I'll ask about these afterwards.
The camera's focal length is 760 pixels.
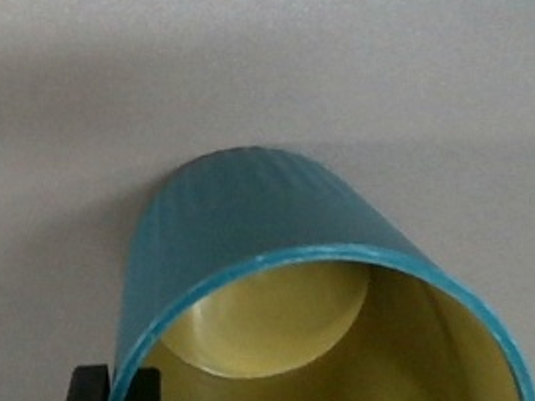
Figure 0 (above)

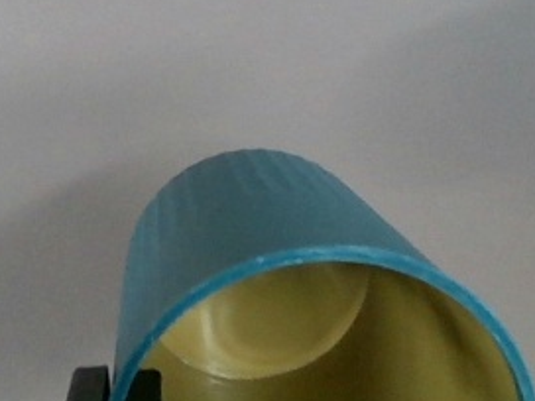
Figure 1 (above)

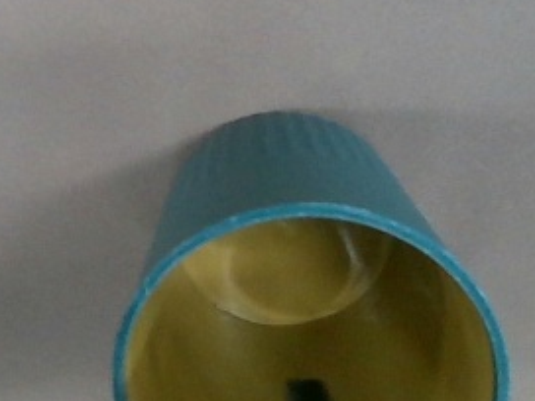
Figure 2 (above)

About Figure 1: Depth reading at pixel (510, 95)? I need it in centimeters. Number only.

38.3

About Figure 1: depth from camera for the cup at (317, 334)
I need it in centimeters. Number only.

23.0

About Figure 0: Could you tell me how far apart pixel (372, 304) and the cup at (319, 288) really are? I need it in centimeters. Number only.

1.5

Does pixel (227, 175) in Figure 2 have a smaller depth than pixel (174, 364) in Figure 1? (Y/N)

Y

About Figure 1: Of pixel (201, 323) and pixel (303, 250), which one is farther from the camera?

pixel (201, 323)

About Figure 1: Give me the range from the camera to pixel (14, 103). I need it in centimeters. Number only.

36.5

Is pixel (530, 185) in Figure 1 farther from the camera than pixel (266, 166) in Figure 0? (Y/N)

Y

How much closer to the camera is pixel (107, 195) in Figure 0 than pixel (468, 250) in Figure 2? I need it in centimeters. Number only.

4.0

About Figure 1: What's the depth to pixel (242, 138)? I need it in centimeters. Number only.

37.9

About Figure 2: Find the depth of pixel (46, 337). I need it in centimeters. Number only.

26.4

